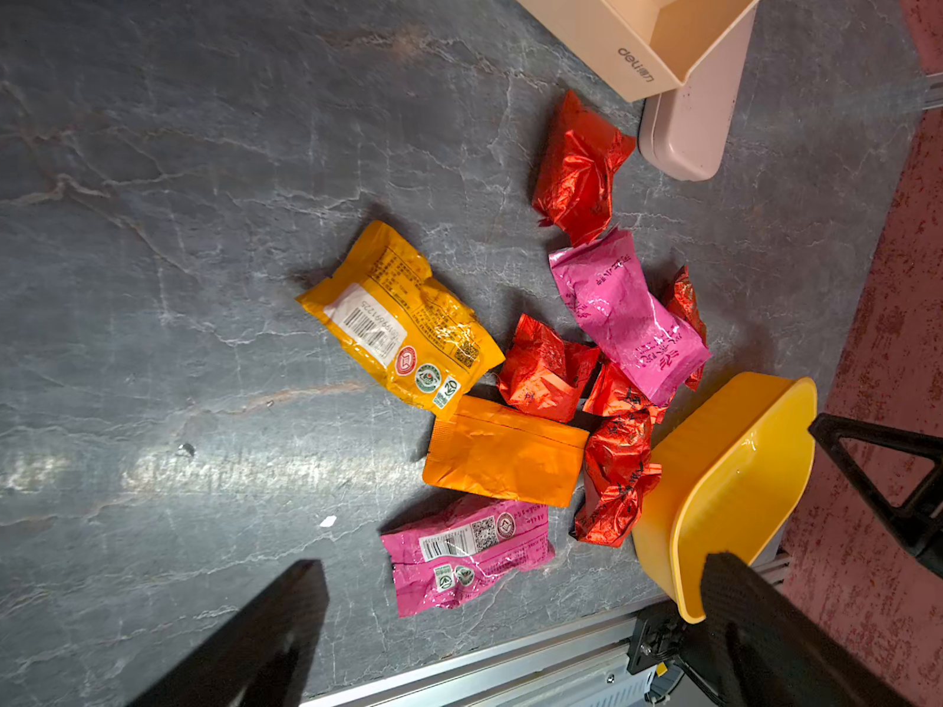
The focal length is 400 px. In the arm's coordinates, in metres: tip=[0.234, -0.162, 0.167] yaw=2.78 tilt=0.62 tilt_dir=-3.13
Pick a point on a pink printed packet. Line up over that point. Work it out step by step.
Pink printed packet: pixel (650, 342)
Going straight down, the gripper lands at: (358, 384)
Offset right in the image ≈ 0.180 m
Offset up in the image ≈ 0.009 m
Image right, in the arm's axes = (cos(yaw), sin(yaw)) = (cos(2.78), sin(2.78)) = (-0.935, 0.354)
Image up, in the arm's axes = (-sin(yaw), cos(yaw)) = (-0.354, -0.935)
Move = offset right · image right + offset up · image up = 0.180 · (-0.935, 0.354) + 0.009 · (-0.354, -0.935) = (-0.171, 0.055) m
Target = tip + move = (0.234, -0.162) + (-0.171, 0.055) = (0.063, -0.107) m
Distance to move = √((-0.171)² + 0.055²) = 0.180 m
Lined up before the move (within 0.02 m)? 0.180 ≥ 0.02, so no
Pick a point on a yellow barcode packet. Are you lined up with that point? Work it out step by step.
Yellow barcode packet: pixel (407, 330)
Going straight down, the gripper lands at: (358, 384)
Offset right in the image ≈ 0.019 m
Offset up in the image ≈ 0.032 m
Image right, in the arm's axes = (cos(yaw), sin(yaw)) = (cos(2.78), sin(2.78)) = (-0.935, 0.354)
Image up, in the arm's axes = (-sin(yaw), cos(yaw)) = (-0.354, -0.935)
Move = offset right · image right + offset up · image up = 0.019 · (-0.935, 0.354) + 0.032 · (-0.354, -0.935) = (-0.029, -0.023) m
Target = tip + move = (0.234, -0.162) + (-0.029, -0.023) = (0.205, -0.185) m
Distance to move = √((-0.029)² + (-0.023)²) = 0.037 m
Lined up (within 0.02 m)? 0.037 ≥ 0.02, so no
